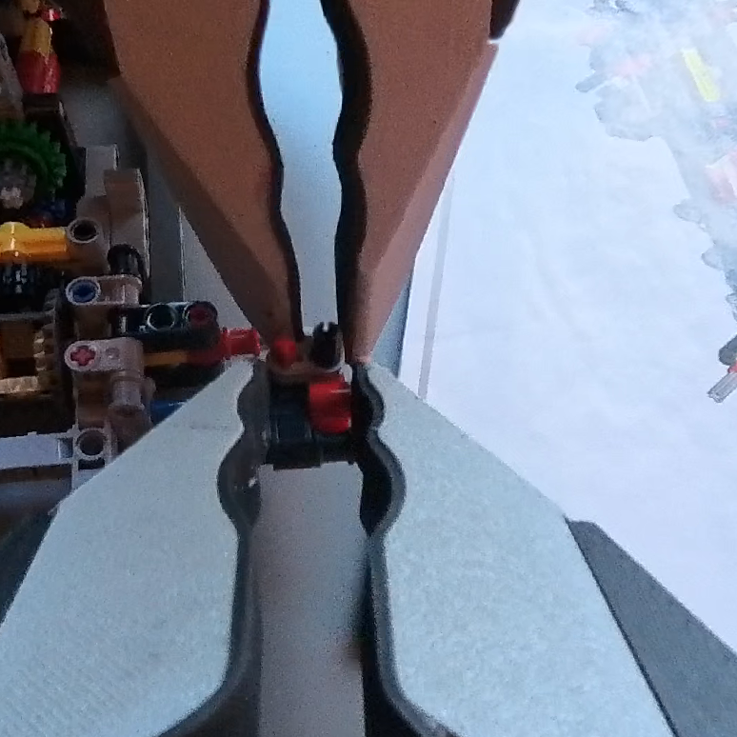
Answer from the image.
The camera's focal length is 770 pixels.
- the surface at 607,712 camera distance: 70 millimeters.
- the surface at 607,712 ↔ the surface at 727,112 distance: 217 millimeters.
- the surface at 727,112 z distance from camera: 242 millimeters.
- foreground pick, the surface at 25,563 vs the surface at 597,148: The surface at 25,563.
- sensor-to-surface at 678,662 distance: 76 millimeters.
